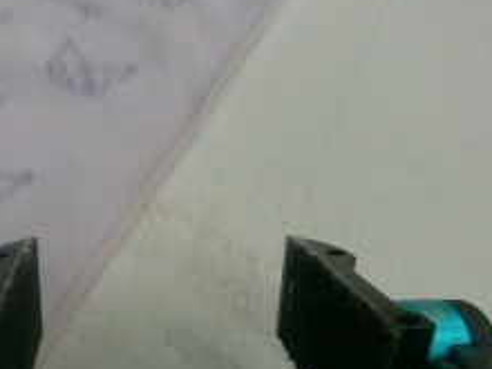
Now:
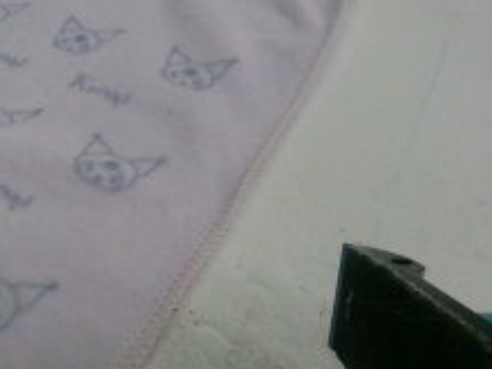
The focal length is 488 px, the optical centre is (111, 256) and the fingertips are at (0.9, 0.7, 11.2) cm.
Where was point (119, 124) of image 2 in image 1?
[90, 32]
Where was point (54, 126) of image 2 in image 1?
[26, 30]
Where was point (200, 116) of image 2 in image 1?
[169, 31]
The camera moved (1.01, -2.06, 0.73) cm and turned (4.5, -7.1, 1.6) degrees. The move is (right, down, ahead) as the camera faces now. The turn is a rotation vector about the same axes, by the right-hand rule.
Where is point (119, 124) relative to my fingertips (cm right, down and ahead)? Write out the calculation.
In image 1: (90, 32)
Lens distortion: small
With the camera's turn undone = (90, 32) rotated by (-4.5, 7.1, -1.6) degrees = (145, 76)
Parallax in y = 76 − 124 = -48 px
Pixels from centre = 76 − 256 = -180 px
Depth = (focal length × move down − pixels from centre × move ahead) ÷ parallax = (488 × (-2.06) − (-180) × 0.73) ÷ (-48) = (-1005.28 − (-131.4)) ÷ (-48) = -873.88 ÷ (-48) = 18.2 cm
Right of the camera = (x − centre x) × depth ÷ focal length = (119 − 111) × 18.2 ÷ 488 = 0.3 cm
Down from the camera = (y − centre y) × depth ÷ focal length = (124 − 256) × 18.2 ÷ 488 = -4.9 cm
Offset = (right, down, depth) − fingertips = (0.3, -4.9, 18.2) − (0.9, 0.7, 11.2) = (-0.6, -5.6, 7.0) cm
Would closing now pinch that exact spot? no
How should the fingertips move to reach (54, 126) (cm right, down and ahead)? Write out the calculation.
In image 1: (26, 30)
Lens distortion: small
With the camera's turn undone = (26, 30) rotated by (-4.5, 7.1, -1.6) degrees = (84, 79)
Parallax in y = 79 − 126 = -47 px
Pixels from centre = 79 − 256 = -177 px
Depth = (focal length × move down − pixels from centre × move ahead) ÷ parallax = (488 × (-2.06) − (-177) × 0.73) ÷ (-47) = (-1005.28 − (-129.21)) ÷ (-47) = -876.07 ÷ (-47) = 18.6 cm
Right of the camera = (x − centre x) × depth ÷ focal length = (54 − 111) × 18.6 ÷ 488 = -2.2 cm
Down from the camera = (y − centre y) × depth ÷ focal length = (126 − 256) × 18.6 ÷ 488 = -5.0 cm
Offset = (right, down, depth) − fingertips = (-2.2, -5.0, 18.6) − (0.9, 0.7, 11.2) = (-3.1, -5.7, 7.4) cm
Would closing now pinch that exact spot? no
